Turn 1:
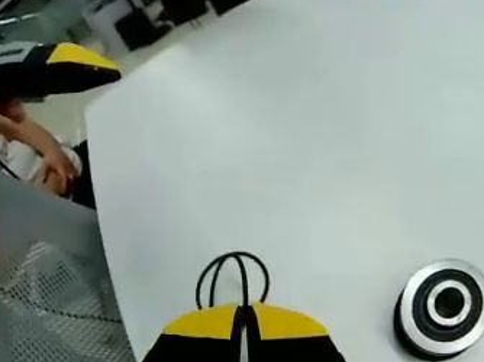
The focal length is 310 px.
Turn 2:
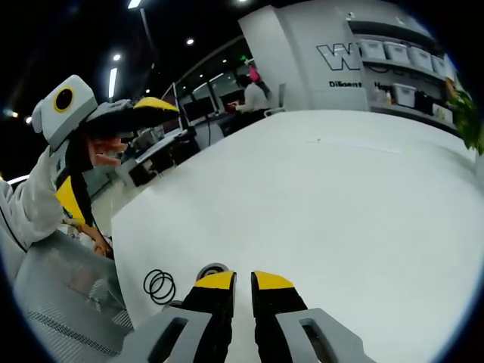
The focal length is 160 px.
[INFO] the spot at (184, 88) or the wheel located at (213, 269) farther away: the spot at (184, 88)
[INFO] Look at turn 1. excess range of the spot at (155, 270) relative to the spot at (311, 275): 4.1cm
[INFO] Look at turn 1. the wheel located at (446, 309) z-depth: 9.4cm
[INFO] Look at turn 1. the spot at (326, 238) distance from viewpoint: 16.1cm
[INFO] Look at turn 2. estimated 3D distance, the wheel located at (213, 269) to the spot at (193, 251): 6.9cm
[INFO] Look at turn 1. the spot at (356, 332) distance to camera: 12.2cm
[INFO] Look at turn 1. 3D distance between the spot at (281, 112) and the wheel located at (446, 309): 19.3cm
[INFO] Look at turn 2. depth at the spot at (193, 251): 21.7cm
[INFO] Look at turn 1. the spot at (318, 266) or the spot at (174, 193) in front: the spot at (318, 266)
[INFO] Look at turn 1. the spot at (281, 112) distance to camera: 24.6cm
